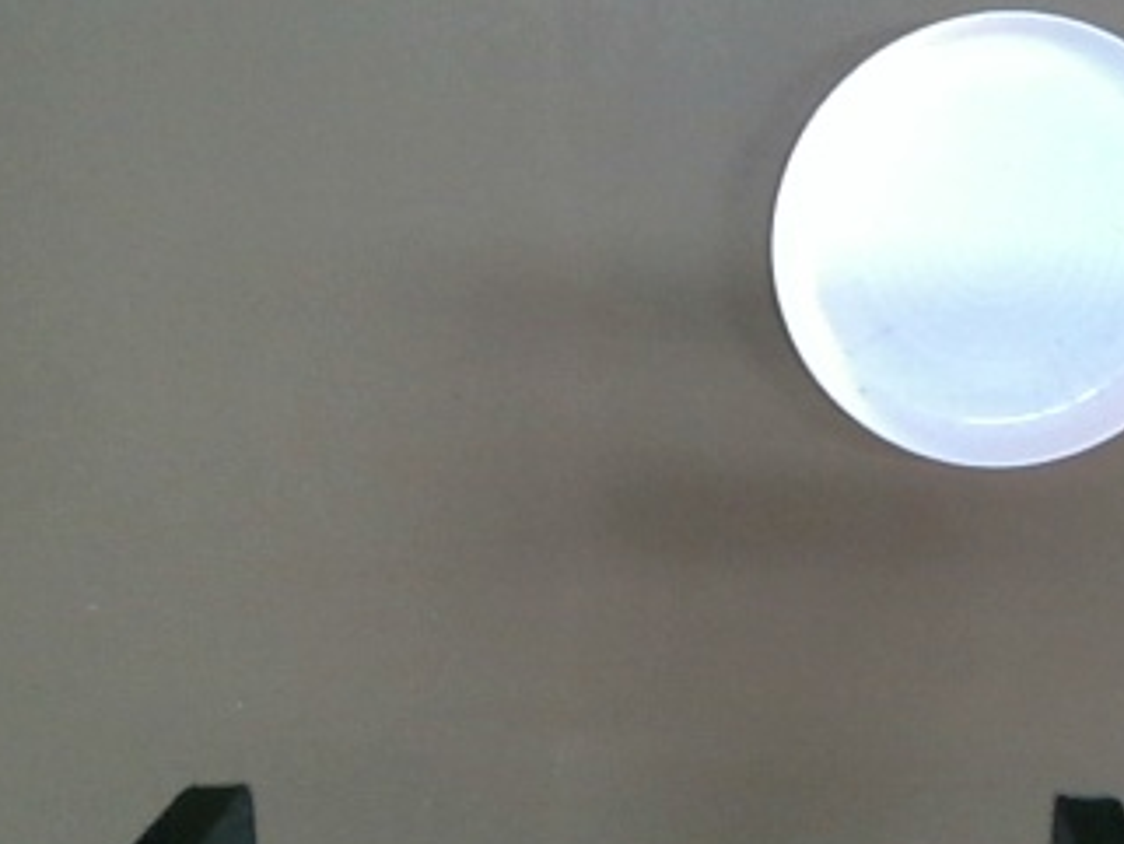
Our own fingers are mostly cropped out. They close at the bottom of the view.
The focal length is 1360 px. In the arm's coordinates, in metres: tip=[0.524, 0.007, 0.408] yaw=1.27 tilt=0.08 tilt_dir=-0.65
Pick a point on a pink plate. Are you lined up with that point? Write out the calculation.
Pink plate: at (1003, 239)
Spot straight below the gripper: (745, 289)
Offset right in the image ≈ 0.106 m
Offset up in the image ≈ 0.020 m
Image right, in the arm's axes = (cos(yaw), sin(yaw)) = (cos(1.27), sin(1.27)) = (0.296, 0.955)
Image up, in the arm's axes = (-sin(yaw), cos(yaw)) = (-0.955, 0.296)
Move = offset right × image right + offset up × image up = 0.106 × (0.296, 0.955) + 0.020 × (-0.955, 0.296) = (0.012, 0.107) m
Goal = tip + move = (0.524, 0.007) + (0.012, 0.107) = (0.536, 0.114) m
Length of the move = √(0.012² + 0.107²) = 0.108 m
Lined up (within 0.02 m)? 0.108 ≥ 0.02, so no
